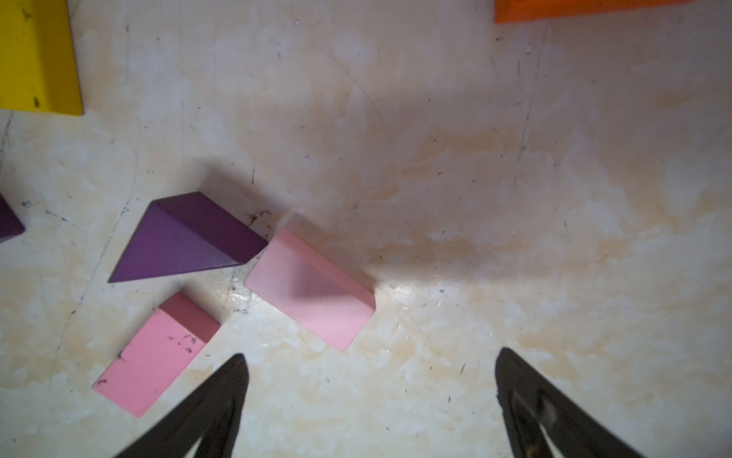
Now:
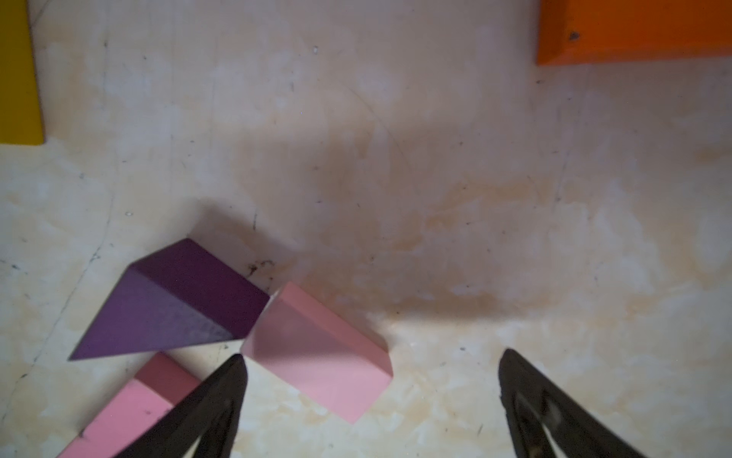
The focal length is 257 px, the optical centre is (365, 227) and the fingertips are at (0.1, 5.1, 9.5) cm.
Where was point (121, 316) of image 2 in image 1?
[146, 245]
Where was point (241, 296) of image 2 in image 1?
[243, 238]
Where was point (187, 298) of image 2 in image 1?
[198, 231]
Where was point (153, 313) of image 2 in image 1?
[172, 243]
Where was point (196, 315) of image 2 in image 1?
[206, 245]
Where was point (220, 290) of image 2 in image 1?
[225, 231]
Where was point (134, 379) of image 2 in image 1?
[158, 308]
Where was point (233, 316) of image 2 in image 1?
[237, 249]
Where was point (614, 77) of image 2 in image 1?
[570, 30]
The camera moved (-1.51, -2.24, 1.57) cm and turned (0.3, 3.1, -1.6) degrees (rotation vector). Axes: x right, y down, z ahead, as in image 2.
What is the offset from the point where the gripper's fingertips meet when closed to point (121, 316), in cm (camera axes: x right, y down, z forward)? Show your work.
In image 1: (146, 245)
Lens distortion: small
Corrected for the turn = (146, 245) rotated by (-0.3, -3.1, 1.6) degrees = (120, 241)
Parallax in y = 241 - 316 = -75 px
Pixels from centre = 241 - 227 = 14 px
Depth = (focal length * move down - pixels from centre * move ahead) / parallax = (257 * (-2.24) - 14 * 1.57) / (-75) = (-575.68 - 21.98) / (-75) = -597.66 / (-75) = 8.0 cm
Right of the camera: about -7.6 cm
Down from the camera: about 2.6 cm
From the fingertips = (right, down, depth) - fingertips = (-7.6, 2.6, 8.0) - (0.1, 5.1, 9.5) = (-7.7, -2.5, -1.5) cm
Is that point where the fingertips would close? no
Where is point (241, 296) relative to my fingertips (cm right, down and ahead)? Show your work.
In image 1: (243, 238)
Lens distortion: small
Corrected for the turn = (243, 238) rotated by (-0.3, -3.1, 1.6) degrees = (225, 236)
Parallax in y = 236 - 296 = -60 px
Pixels from centre = 236 - 227 = 9 px
Depth = (focal length * move down - pixels from centre * move ahead) / parallax = (257 * (-2.24) - 9 * 1.57) / (-60) = (-575.68 - 14.13) / (-60) = -589.81 / (-60) = 9.8 cm
Right of the camera = (x - centre x) * depth / focal length = (241 - 365) * 9.8 / 257 = -4.7 cm
Down from the camera = (y - centre y) * depth / focal length = (296 - 227) * 9.8 / 257 = 2.6 cm
From the fingertips = (right, down, depth) - fingertips = (-4.7, 2.6, 9.8) - (0.1, 5.1, 9.5) = (-4.8, -2.5, 0.3) cm
Is that point where the fingertips would close? no
